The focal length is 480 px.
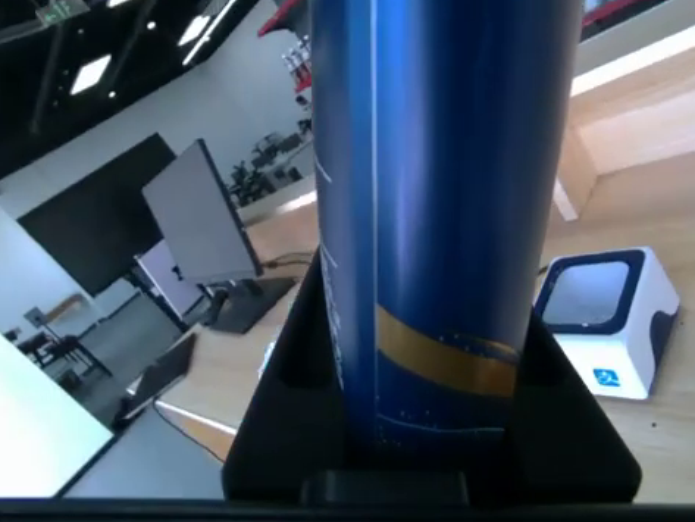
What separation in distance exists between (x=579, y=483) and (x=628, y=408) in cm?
35.5

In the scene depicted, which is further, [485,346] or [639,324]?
[639,324]

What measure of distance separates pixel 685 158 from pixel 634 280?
30.4cm

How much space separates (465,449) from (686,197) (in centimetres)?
57.4

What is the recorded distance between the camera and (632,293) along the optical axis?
1.178ft

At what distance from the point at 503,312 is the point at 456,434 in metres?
0.020

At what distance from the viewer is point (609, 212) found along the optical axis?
584 millimetres

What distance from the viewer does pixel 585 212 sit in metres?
0.616

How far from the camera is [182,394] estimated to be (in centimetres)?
105.6

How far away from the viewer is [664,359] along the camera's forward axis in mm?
372

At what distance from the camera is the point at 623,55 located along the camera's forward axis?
0.474 metres

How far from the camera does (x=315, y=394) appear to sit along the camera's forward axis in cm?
7.8

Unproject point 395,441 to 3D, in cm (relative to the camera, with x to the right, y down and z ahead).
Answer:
(0.7, 2.6, 6.9)

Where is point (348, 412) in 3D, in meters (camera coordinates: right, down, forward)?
(0.000, 0.023, 0.073)

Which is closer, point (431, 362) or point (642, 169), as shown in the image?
point (431, 362)

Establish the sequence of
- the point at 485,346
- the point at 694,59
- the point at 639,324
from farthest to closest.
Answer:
1. the point at 694,59
2. the point at 639,324
3. the point at 485,346

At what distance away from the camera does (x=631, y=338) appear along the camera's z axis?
1.127 feet

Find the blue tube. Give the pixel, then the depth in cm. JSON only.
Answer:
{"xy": [437, 187], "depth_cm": 5.2}

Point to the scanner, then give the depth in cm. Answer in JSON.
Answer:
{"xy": [610, 322], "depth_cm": 35.4}
